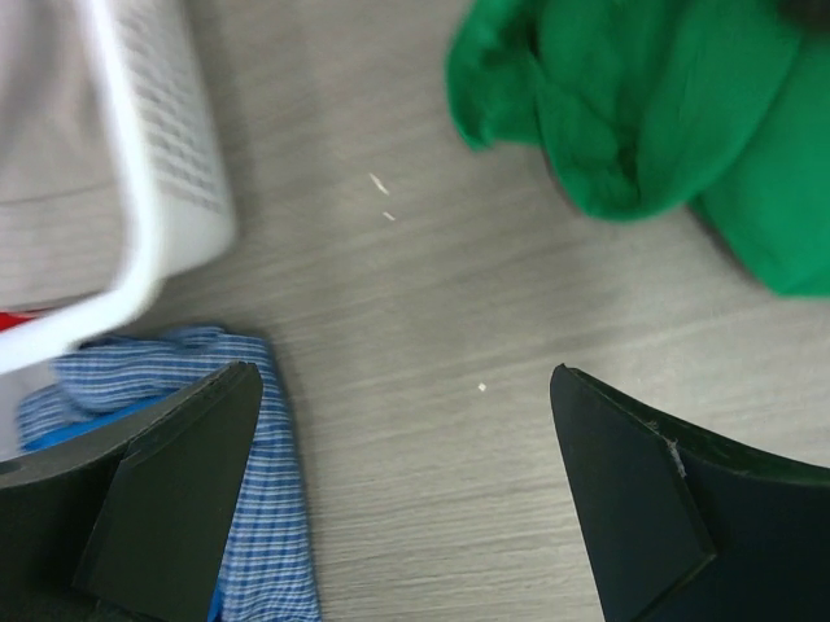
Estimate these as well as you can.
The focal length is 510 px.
A hand reaching in from which edge of the photo is more likely to knock the grey cloth at 61,219, right or left?

Left

Which vertical line of a 3x3 composition grid lies farther from the blue checked cloth at 266,575: right or left?

Right

To get rid of the part of the blue checked cloth at 266,575 with a single half-width crop, which side should I cut away, left or right?

Left

